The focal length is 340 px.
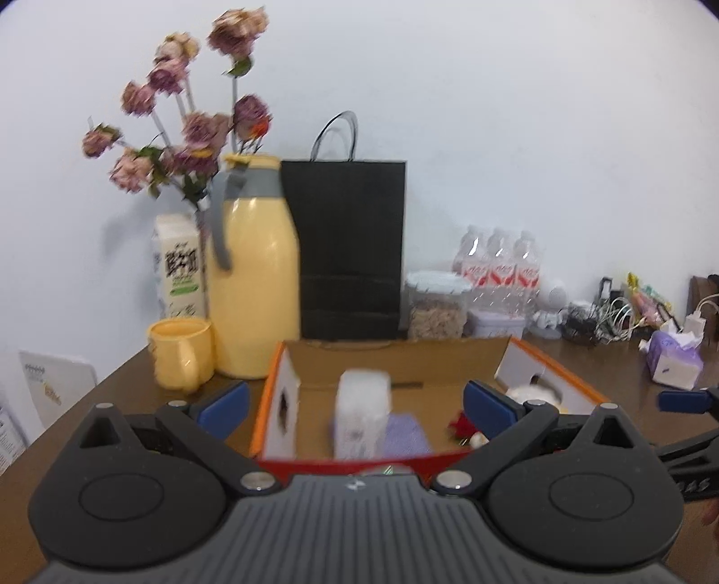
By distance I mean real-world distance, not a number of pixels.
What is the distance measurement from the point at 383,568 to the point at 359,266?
0.540 metres

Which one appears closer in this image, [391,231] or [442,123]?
[391,231]

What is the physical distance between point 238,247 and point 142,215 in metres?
0.430

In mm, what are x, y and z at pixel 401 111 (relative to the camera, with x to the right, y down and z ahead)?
(90, -390, 611)

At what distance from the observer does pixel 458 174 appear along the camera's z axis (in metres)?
0.645

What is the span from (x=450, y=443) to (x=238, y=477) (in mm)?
317

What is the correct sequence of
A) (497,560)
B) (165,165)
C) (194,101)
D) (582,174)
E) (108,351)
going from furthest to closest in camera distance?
(108,351), (582,174), (194,101), (165,165), (497,560)

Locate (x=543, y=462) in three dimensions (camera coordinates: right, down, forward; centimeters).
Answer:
(4.1, 3.6, 6.0)

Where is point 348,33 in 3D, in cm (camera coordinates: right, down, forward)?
(-2.1, -58.5, 56.2)

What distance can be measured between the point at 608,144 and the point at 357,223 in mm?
716

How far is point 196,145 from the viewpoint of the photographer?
417mm

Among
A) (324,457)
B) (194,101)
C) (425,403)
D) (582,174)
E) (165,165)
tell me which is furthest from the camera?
(582,174)

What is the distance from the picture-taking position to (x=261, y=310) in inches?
17.31

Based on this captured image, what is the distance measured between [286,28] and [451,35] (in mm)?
370

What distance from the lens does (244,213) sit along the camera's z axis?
0.414 meters

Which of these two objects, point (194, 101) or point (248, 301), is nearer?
point (248, 301)

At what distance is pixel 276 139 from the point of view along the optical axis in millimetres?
617

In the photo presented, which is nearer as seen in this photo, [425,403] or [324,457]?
[324,457]

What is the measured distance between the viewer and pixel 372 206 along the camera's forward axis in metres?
0.546

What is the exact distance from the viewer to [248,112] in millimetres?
430

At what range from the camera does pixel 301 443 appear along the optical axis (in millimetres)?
324

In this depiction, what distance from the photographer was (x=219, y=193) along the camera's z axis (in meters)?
0.361

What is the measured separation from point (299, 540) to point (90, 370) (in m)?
1.025
